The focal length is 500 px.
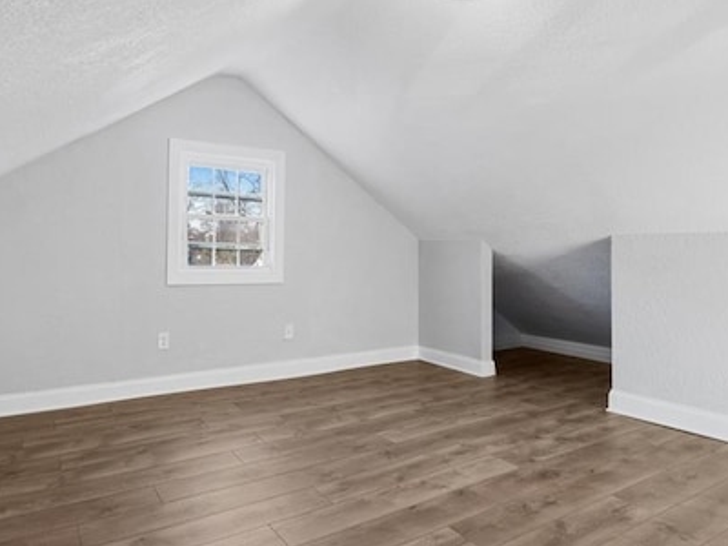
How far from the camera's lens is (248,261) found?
3.94 meters

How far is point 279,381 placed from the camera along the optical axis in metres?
3.93

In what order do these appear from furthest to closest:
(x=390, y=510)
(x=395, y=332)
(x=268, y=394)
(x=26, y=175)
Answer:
(x=395, y=332)
(x=268, y=394)
(x=26, y=175)
(x=390, y=510)

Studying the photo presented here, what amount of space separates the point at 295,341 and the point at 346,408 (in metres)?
1.01

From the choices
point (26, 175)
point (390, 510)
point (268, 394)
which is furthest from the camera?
point (268, 394)

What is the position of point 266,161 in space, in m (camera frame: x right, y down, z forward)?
(-0.78, -0.89, 3.92)

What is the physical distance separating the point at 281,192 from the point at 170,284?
1.13 m

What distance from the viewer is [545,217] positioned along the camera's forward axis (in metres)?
3.48

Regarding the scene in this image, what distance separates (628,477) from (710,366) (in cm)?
101

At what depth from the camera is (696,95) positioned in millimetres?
2175

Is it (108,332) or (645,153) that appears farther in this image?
(108,332)

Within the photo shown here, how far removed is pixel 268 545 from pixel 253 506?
11.1 inches

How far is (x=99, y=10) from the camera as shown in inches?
40.2

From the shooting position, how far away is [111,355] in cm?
328

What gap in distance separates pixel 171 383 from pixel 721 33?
351 centimetres

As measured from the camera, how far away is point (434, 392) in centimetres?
371

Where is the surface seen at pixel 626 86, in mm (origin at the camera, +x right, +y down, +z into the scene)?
(1130, -810, 2251)

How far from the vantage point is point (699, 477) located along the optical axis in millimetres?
2397

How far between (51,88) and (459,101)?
2027mm

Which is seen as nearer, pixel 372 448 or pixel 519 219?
pixel 372 448

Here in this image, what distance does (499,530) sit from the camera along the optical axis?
1872 mm

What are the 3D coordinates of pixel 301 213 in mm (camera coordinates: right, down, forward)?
(-531, -490, 4121)

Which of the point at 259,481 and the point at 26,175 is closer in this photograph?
the point at 259,481
